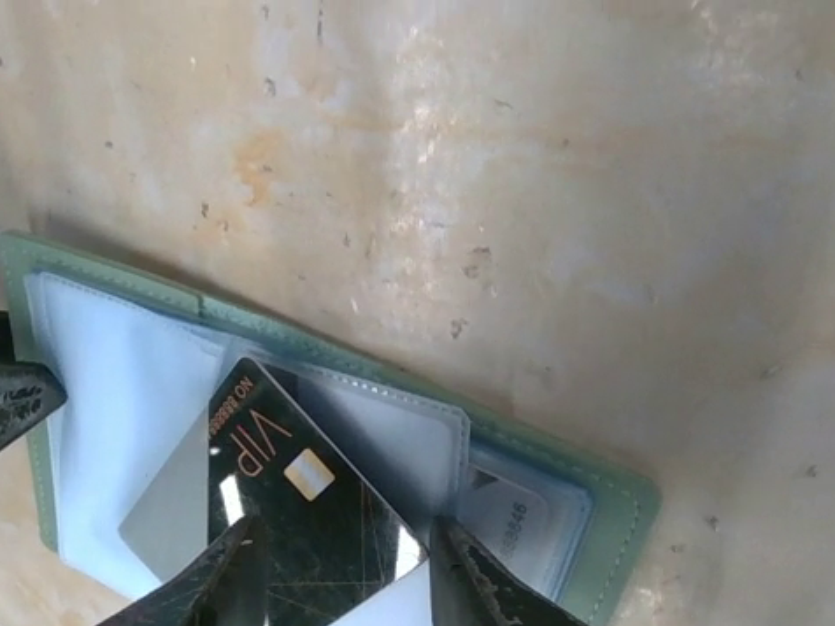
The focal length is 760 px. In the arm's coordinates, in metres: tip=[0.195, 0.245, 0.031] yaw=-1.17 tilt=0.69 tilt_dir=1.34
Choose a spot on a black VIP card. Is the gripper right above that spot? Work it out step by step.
Black VIP card: at (344, 547)
Spot straight below the gripper: (364, 516)
Error right in the image ≈ -0.004 m
Error up in the image ≈ -0.009 m
Image right, in the arm's axes = (cos(yaw), sin(yaw)) = (cos(-1.17), sin(-1.17)) = (0.390, -0.921)
Image up, in the arm's axes = (-sin(yaw), cos(yaw)) = (0.921, 0.390)
Move = error right · image right + error up · image up = -0.004 · (0.390, -0.921) + (-0.009) · (0.921, 0.390) = (-0.010, 0.000) m
Goal = tip + move = (0.195, 0.245) + (-0.010, 0.000) = (0.185, 0.245) m
Length of the move = √((-0.010)² + 0.000²) = 0.010 m
Lined up (within 0.02 m)? 0.010 < 0.02, so yes
